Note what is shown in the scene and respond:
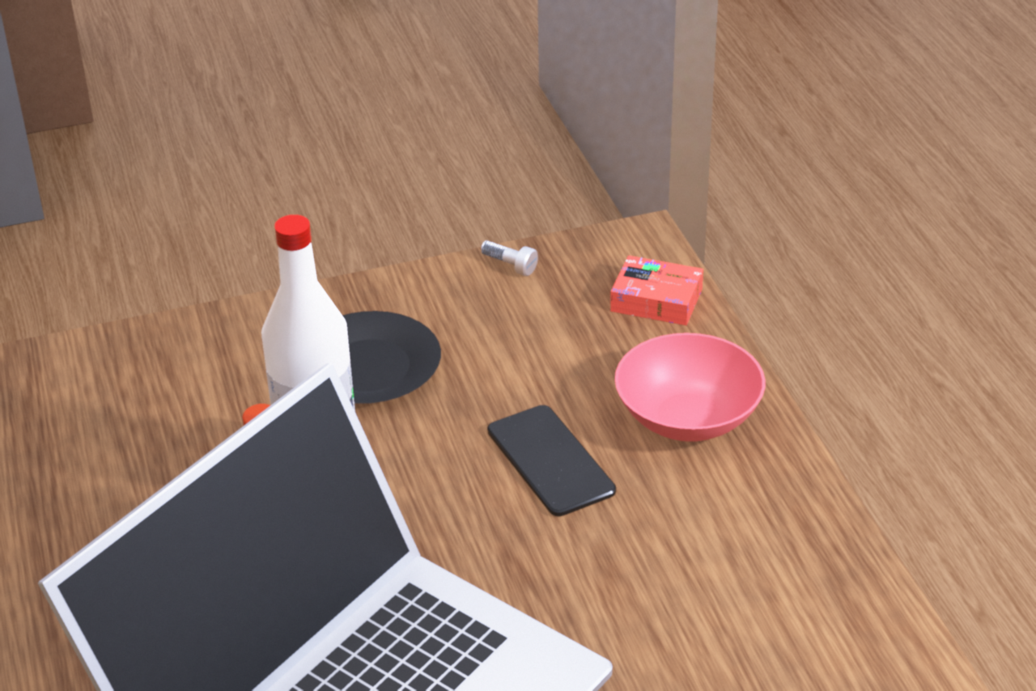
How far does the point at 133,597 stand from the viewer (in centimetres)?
151.2

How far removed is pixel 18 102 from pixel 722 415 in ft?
6.03

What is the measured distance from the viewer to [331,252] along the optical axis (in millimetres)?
3359

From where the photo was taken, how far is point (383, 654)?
1635 millimetres

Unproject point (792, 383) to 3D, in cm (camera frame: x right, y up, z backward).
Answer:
(44.0, -6.2, -305.6)

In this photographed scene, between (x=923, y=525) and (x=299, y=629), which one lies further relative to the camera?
(x=923, y=525)

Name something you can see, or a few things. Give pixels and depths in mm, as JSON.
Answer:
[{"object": "plate", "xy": [388, 354], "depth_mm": 1965}, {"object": "phone", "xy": [551, 460], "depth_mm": 1828}]

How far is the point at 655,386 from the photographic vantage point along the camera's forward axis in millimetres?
1908

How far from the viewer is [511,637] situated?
5.405ft

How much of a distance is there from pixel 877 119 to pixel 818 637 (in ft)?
7.11

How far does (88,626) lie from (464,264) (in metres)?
0.73

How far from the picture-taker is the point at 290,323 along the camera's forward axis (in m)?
1.67

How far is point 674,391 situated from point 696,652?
0.34 m

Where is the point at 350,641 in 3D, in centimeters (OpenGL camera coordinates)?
(-14.4, -25.5, -164.6)

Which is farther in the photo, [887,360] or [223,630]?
[887,360]

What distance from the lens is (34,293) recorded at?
328.3cm

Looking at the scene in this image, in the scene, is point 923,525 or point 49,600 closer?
point 49,600

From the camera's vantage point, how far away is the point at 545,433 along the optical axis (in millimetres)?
1859
